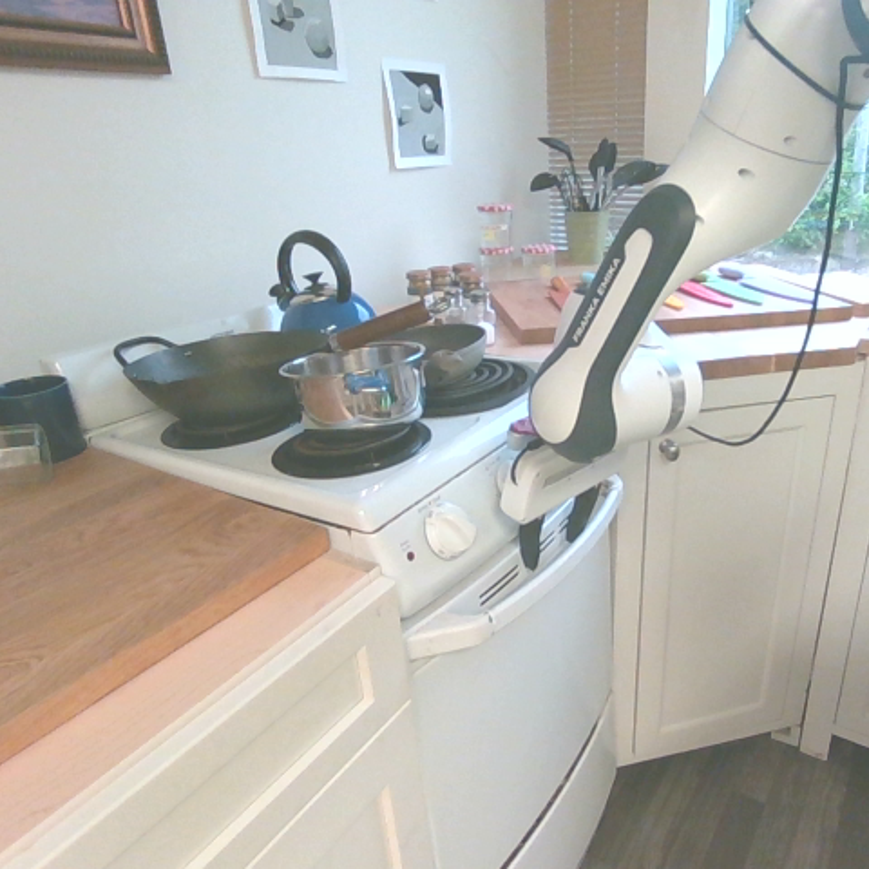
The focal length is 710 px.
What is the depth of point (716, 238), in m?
0.55
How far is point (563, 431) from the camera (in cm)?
64.2
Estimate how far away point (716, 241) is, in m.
0.55
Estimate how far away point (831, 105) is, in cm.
50.1
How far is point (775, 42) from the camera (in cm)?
49.4
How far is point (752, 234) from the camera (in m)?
0.56
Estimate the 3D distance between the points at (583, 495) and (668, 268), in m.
0.40
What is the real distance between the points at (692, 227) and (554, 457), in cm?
31.3
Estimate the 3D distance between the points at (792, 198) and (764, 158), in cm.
4.2
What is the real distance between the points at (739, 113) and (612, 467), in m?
0.46
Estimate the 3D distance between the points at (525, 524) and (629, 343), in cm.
31.6
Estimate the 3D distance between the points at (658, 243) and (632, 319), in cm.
6.3
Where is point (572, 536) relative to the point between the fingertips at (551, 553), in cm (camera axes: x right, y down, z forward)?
3.0, -1.8, 2.2
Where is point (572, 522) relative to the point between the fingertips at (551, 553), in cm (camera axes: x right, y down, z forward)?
2.9, -3.7, 1.5
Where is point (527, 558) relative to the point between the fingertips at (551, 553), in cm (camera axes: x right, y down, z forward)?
-3.1, 0.0, -4.1
